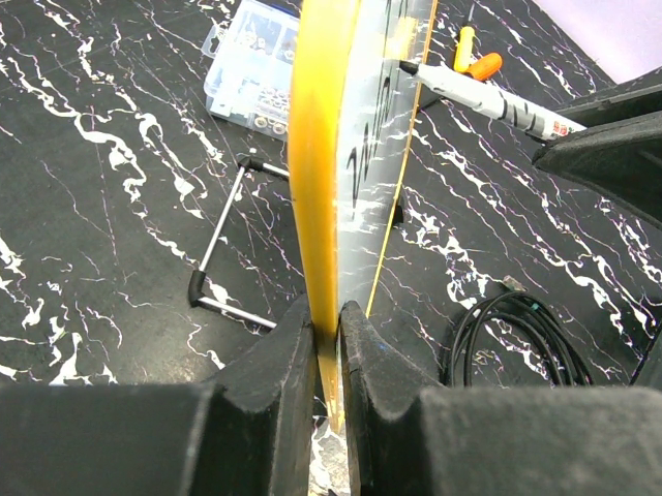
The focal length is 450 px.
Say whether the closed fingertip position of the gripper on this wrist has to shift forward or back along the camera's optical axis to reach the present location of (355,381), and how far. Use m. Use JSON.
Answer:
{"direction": "back", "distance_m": 0.065}

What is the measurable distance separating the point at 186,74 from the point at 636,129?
415 mm

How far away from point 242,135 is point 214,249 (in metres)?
0.128

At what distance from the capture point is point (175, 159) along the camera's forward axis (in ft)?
1.363

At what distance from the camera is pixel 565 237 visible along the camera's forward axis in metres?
0.537

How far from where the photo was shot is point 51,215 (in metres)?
0.360

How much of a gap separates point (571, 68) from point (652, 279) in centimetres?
34.9

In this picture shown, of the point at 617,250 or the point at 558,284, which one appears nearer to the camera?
the point at 558,284

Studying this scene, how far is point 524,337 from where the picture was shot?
460 mm

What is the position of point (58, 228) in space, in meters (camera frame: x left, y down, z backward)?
(0.219, -0.015, -0.358)

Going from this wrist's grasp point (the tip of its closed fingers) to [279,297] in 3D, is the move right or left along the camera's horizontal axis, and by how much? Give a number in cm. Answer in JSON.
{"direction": "left", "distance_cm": 4.4}

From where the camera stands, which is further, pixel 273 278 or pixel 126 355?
pixel 273 278

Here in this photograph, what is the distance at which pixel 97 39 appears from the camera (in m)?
0.441

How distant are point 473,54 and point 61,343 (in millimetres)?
603

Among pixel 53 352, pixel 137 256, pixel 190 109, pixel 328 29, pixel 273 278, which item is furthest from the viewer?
pixel 190 109

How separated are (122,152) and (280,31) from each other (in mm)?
206

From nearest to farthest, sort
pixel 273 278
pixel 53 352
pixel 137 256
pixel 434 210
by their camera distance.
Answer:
pixel 53 352, pixel 137 256, pixel 273 278, pixel 434 210

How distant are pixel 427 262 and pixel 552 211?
0.206 metres

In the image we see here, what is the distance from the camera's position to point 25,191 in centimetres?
36.2

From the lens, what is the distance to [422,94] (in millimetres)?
556

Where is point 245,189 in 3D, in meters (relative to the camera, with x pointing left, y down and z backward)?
(0.081, -0.055, -0.426)

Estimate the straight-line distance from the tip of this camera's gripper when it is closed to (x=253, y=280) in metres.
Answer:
0.253

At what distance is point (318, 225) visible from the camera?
0.076 metres

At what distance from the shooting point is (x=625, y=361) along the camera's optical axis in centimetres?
48.9

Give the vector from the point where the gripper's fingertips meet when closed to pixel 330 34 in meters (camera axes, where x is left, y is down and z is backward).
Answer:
(-0.001, -0.049, 0.087)

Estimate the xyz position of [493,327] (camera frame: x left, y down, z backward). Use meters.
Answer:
(-0.166, 0.081, -0.453)
